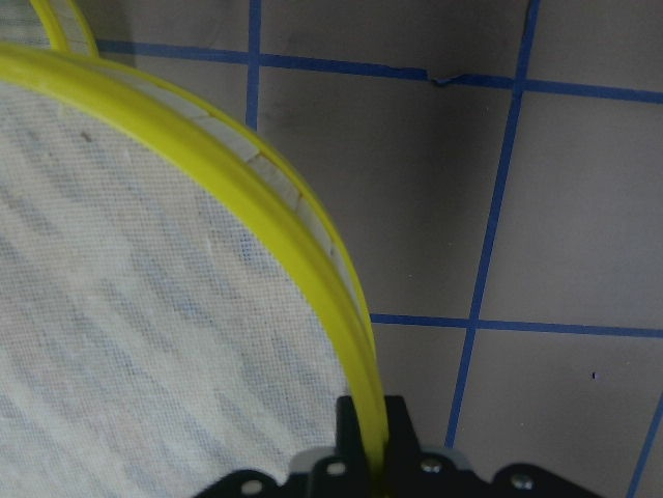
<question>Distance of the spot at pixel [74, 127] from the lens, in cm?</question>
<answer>Close to 15.2 cm.</answer>
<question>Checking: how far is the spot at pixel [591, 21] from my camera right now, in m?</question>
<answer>Somewhere near 0.415 m.</answer>
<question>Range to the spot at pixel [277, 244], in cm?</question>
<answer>It's roughly 10.8 cm from the lens.</answer>
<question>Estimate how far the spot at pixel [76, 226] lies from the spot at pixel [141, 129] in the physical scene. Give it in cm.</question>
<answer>It's about 8.5 cm.</answer>
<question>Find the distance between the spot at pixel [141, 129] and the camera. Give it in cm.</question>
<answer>10.3 cm, roughly.</answer>
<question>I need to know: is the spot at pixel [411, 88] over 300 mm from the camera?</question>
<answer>yes</answer>
